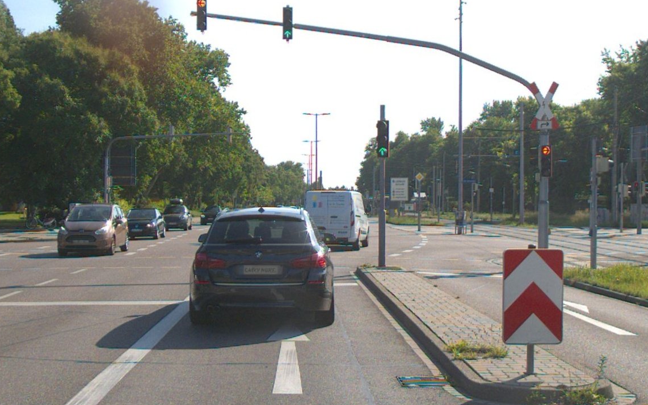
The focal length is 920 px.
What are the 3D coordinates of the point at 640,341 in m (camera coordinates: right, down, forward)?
(3.59, 1.51, 10.56)

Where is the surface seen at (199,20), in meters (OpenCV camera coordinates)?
(-3.31, -4.63, 24.26)

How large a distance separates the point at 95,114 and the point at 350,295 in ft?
134

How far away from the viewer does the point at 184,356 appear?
30.5 feet

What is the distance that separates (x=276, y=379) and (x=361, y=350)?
6.45ft

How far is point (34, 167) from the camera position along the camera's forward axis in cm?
5484

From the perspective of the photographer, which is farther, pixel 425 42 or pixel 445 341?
pixel 425 42

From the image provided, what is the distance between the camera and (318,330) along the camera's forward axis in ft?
36.4

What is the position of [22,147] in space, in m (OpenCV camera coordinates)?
(-17.98, -3.15, 54.05)

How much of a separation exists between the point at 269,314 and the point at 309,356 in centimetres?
199

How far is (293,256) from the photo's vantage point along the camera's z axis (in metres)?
10.7

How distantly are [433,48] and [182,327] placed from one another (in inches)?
596

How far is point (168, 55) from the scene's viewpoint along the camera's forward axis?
63.2 m

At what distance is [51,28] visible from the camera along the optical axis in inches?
2565

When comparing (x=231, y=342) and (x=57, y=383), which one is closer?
(x=57, y=383)

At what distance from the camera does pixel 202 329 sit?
1119 centimetres

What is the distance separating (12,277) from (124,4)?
154 feet

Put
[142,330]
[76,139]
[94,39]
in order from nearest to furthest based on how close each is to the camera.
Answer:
[142,330], [76,139], [94,39]

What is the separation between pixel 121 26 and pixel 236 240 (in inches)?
2041

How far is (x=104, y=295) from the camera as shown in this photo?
51.6 ft

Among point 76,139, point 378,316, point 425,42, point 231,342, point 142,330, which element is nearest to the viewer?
point 231,342

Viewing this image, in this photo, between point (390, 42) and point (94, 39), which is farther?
point (94, 39)

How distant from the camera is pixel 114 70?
56877 millimetres
